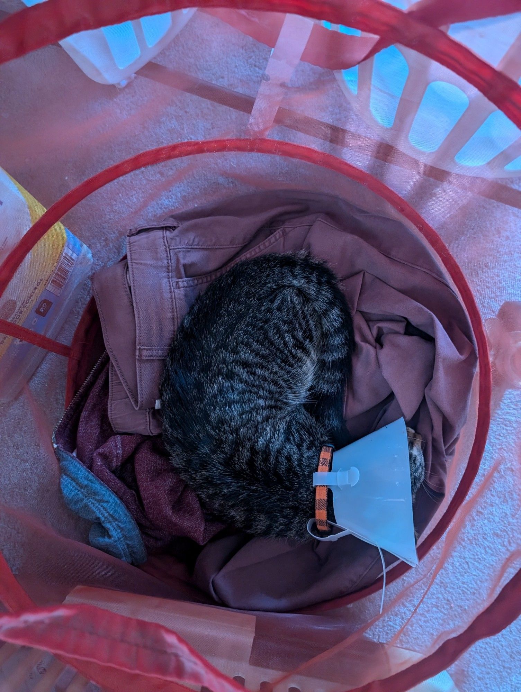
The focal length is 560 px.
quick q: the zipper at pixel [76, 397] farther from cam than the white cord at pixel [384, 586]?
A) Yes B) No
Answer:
A) Yes
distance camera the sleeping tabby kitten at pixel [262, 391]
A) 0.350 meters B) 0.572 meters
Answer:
B) 0.572 meters
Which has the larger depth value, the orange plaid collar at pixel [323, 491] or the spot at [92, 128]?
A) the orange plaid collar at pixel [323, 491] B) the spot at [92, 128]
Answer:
B) the spot at [92, 128]
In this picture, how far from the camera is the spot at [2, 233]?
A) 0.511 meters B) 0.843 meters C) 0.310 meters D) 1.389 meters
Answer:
A) 0.511 meters
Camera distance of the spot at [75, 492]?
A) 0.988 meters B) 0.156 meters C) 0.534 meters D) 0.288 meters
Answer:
C) 0.534 meters
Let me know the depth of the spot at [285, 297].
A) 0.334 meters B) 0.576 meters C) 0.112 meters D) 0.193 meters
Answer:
B) 0.576 meters
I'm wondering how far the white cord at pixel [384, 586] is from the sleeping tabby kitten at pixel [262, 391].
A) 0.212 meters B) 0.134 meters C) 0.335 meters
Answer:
A) 0.212 meters
